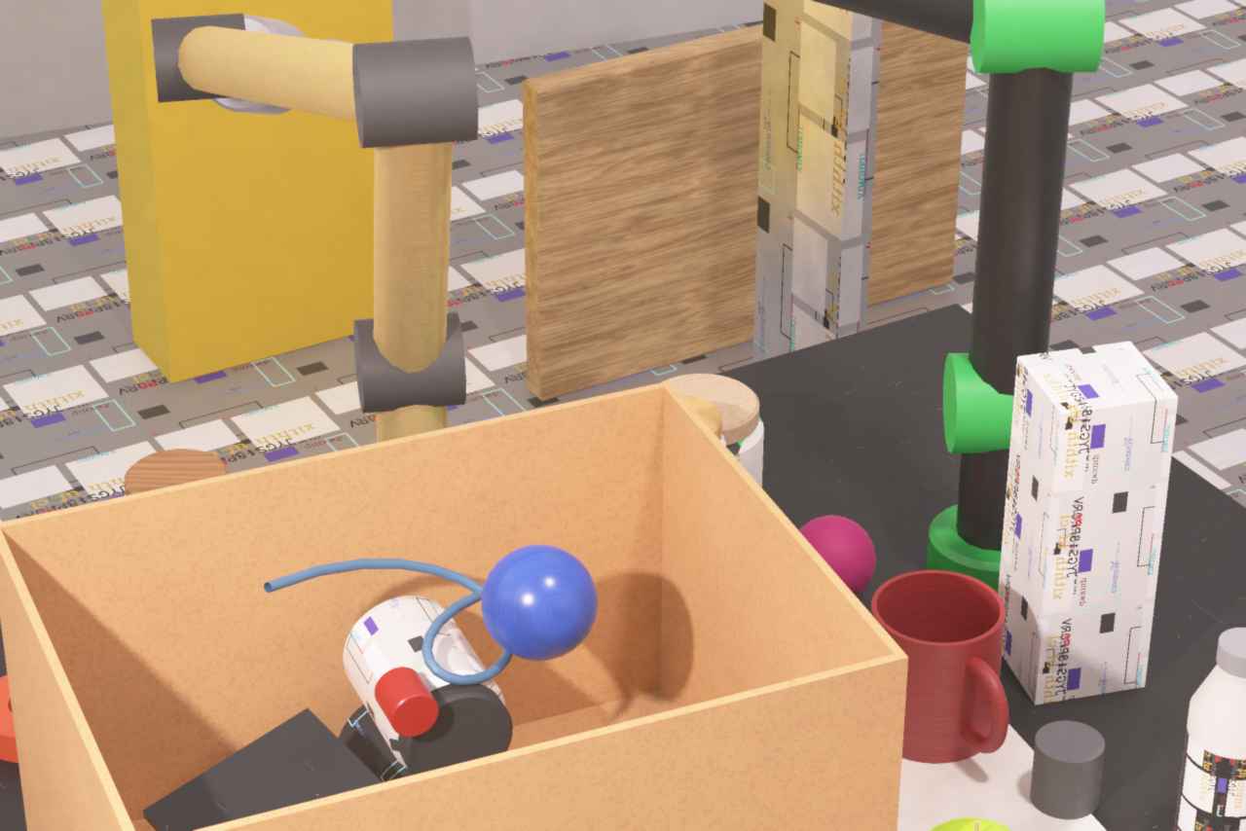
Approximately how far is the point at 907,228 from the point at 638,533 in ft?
7.211

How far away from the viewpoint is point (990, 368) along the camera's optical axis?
1846 mm

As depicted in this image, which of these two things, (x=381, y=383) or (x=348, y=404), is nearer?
(x=381, y=383)

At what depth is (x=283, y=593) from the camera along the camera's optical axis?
1.684 metres

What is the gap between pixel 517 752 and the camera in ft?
4.663

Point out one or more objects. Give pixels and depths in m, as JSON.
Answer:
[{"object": "cylinder", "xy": [406, 702], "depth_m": 1.565}]

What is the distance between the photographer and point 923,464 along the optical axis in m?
2.069

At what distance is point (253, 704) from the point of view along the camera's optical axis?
1714mm

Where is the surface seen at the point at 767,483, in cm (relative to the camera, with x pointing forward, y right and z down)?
(204.7, 10.0, 4.7)

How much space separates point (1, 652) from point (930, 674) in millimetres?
589

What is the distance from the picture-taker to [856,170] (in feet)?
10.614

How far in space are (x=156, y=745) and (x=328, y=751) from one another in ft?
0.505

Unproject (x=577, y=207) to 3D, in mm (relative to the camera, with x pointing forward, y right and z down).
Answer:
(3612, -55, -254)

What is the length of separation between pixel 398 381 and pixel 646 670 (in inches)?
10.14

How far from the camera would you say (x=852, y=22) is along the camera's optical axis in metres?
3.138

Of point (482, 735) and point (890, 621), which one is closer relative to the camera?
point (482, 735)

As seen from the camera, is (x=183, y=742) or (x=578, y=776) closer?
(x=578, y=776)

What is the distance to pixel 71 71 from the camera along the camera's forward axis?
4372 millimetres
